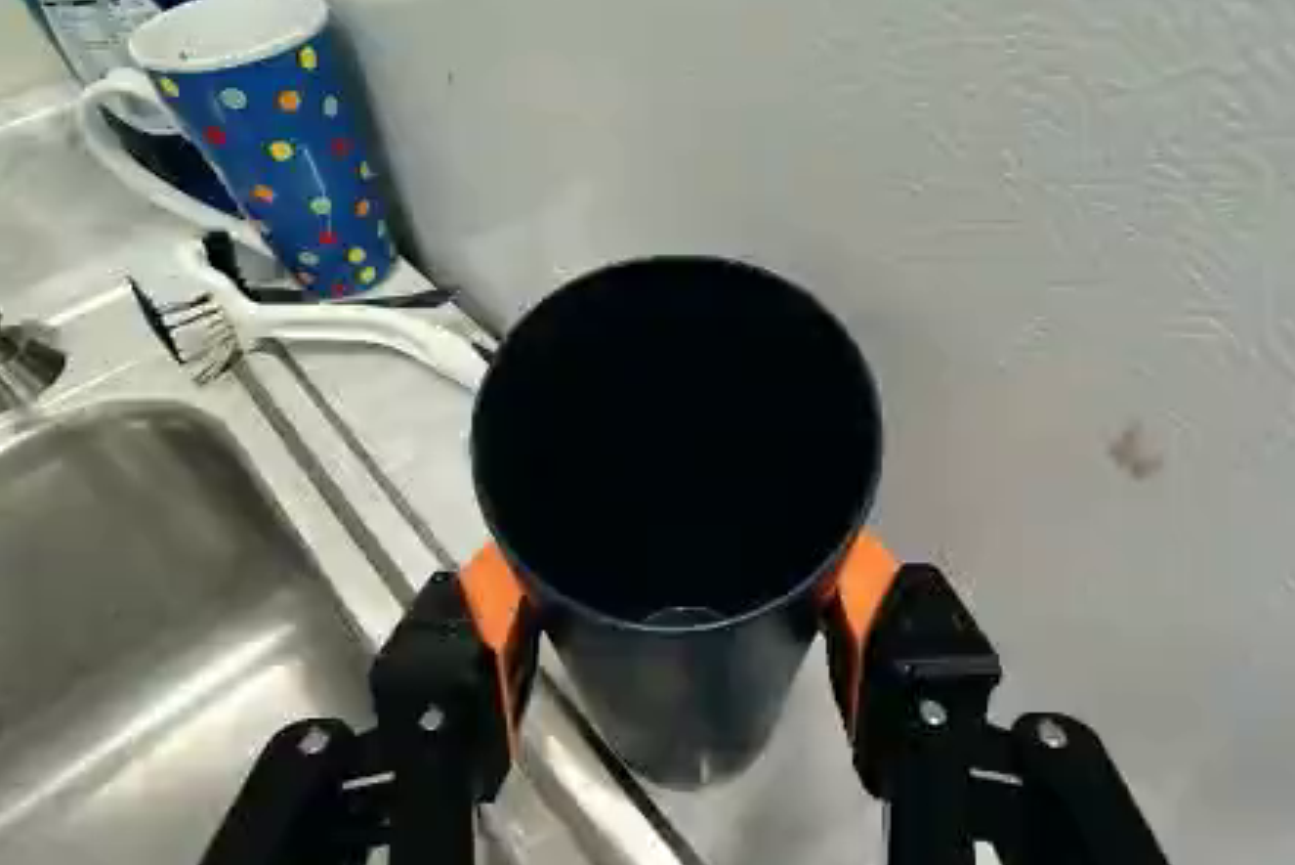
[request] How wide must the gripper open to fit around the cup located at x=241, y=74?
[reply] Approximately 128 mm.
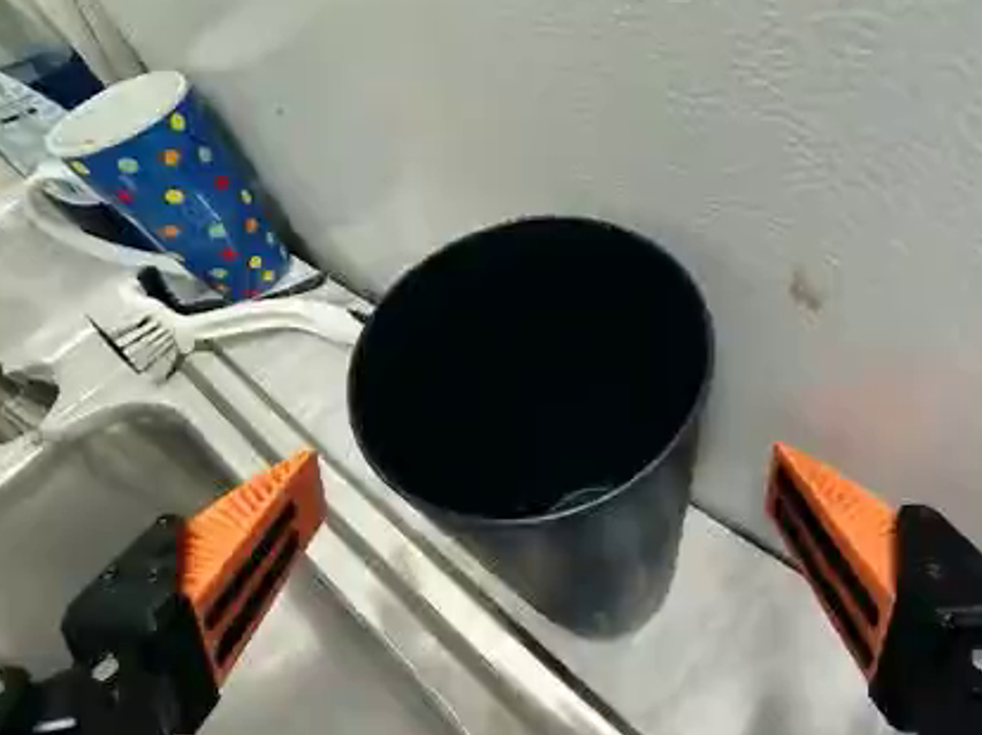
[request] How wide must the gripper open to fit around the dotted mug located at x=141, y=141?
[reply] Approximately 79 mm.
